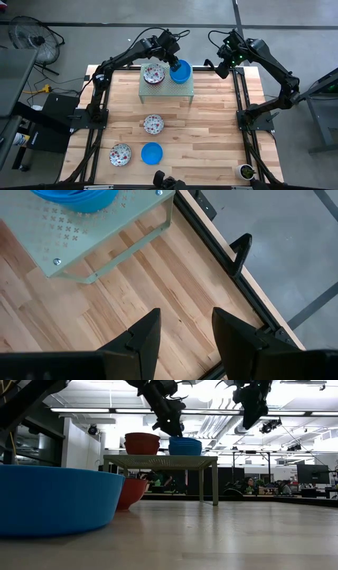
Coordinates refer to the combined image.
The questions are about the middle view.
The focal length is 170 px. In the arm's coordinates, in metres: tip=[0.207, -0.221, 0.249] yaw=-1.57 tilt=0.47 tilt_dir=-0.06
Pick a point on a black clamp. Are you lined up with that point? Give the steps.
Black clamp: at (240, 253)
Spot straight below the gripper: (172, 307)
Error right in the image ≈ 0.139 m
Error up in the image ≈ 0.111 m
Image right, in the arm's axes = (cos(yaw), sin(yaw)) = (cos(-1.57), sin(-1.57)) = (0.001, -1.000)
Image up, in the arm's axes = (-sin(yaw), cos(yaw)) = (1.000, 0.001)
Move = error right × image right + error up × image up = 0.139 × (0.001, -1.000) + 0.111 × (1.000, 0.001) = (0.111, -0.139) m
Goal = tip + move = (0.207, -0.221) + (0.111, -0.139) = (0.318, -0.360) m
Length of the move = √(0.111² + (-0.139)²) = 0.178 m
Lined up (within 0.02 m)? 0.178 ≥ 0.02, so no
